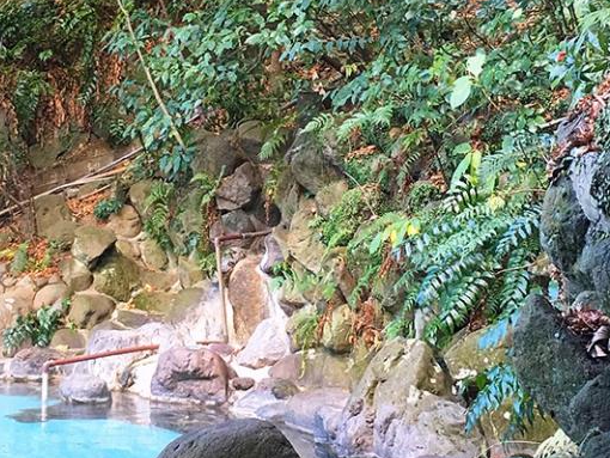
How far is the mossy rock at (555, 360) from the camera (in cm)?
273.4
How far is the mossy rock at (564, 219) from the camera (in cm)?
291.2
